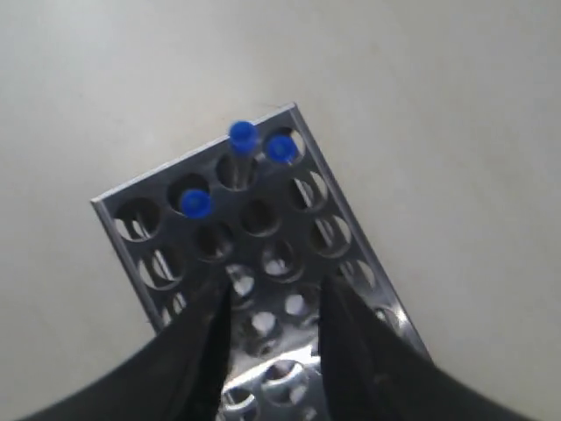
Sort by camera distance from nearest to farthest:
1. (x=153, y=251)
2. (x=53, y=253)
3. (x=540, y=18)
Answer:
1. (x=153, y=251)
2. (x=53, y=253)
3. (x=540, y=18)

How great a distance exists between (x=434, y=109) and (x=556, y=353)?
191 millimetres

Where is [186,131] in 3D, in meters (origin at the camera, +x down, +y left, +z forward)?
(-0.042, 0.063, 0.295)

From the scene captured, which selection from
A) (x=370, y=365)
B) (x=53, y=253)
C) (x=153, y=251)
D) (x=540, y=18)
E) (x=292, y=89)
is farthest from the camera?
(x=540, y=18)

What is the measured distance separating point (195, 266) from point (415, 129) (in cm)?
19.4

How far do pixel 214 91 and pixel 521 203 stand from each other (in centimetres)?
23.3

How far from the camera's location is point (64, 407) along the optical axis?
6.0 centimetres

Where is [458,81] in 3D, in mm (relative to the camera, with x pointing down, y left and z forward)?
(-82, -131, 320)

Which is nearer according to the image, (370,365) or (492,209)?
(370,365)

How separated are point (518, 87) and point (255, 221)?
0.24m

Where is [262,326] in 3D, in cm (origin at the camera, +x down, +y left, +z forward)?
(6.4, 0.8, 20.7)

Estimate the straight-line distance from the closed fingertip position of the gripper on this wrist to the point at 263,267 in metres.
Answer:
0.09

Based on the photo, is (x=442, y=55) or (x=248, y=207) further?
(x=442, y=55)

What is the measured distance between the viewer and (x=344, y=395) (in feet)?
0.30

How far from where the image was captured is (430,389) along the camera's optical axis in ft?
0.22

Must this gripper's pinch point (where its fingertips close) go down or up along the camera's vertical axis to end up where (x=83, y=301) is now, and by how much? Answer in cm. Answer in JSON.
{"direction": "down", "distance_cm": 3.7}

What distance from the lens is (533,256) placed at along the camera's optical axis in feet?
1.02

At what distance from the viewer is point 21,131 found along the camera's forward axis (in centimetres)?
28.5

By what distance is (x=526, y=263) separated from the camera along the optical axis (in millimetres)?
309

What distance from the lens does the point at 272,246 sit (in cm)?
20.8

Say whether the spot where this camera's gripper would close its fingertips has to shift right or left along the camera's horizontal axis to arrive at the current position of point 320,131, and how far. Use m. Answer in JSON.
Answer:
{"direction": "right", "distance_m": 0.030}

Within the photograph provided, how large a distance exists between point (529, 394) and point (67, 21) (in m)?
0.41

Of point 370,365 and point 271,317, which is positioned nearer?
point 370,365

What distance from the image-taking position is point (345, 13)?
1.041ft

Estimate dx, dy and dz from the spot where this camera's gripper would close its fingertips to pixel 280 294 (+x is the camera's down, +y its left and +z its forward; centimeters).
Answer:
(1.7, -0.1, 8.8)

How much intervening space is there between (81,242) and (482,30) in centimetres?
32.2

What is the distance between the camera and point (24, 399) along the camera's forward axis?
0.27 m
